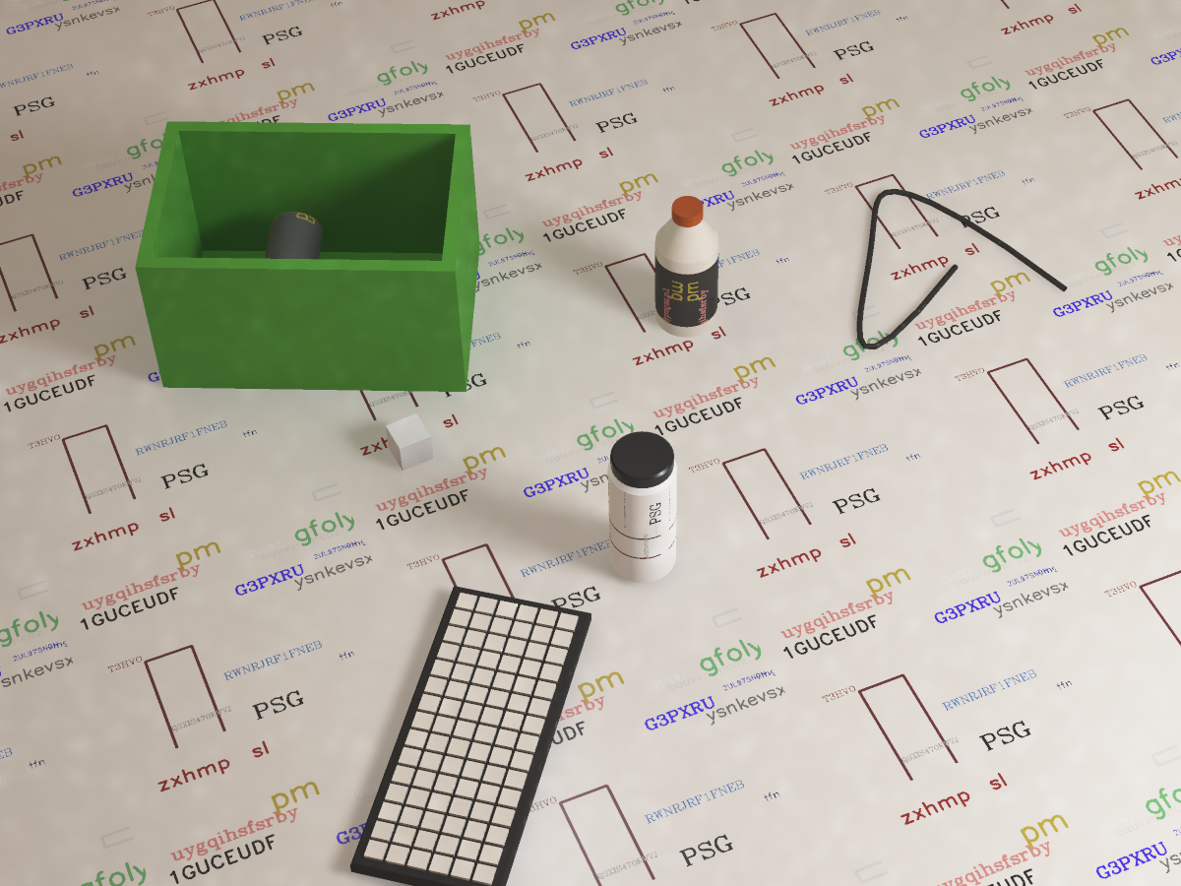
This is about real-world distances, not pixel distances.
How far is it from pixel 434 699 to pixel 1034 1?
3.750 ft

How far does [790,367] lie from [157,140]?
748 millimetres

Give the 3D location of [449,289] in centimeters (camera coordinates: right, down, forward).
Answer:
(-13.2, -14.3, 229.6)

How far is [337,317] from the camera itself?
7.647 ft

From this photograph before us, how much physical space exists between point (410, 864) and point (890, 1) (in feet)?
4.003

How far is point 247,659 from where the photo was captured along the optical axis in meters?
2.206

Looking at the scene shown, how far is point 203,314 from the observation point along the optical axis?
2335mm

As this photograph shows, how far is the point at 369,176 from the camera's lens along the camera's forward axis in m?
2.446

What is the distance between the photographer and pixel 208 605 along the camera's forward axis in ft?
7.366

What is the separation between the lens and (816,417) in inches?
93.50

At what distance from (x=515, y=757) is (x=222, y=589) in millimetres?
338

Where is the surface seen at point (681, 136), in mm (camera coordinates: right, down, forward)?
(98, -330, 2635)

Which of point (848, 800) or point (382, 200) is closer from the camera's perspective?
point (848, 800)

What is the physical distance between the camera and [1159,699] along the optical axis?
2157mm

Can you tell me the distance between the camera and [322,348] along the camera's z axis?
2365 millimetres

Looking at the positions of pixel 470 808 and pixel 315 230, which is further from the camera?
pixel 315 230

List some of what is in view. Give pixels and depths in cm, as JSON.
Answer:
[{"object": "keyboard", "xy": [472, 742], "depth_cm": 212.3}, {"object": "jar", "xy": [643, 507], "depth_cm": 215.9}]

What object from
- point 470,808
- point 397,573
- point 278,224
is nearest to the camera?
point 470,808
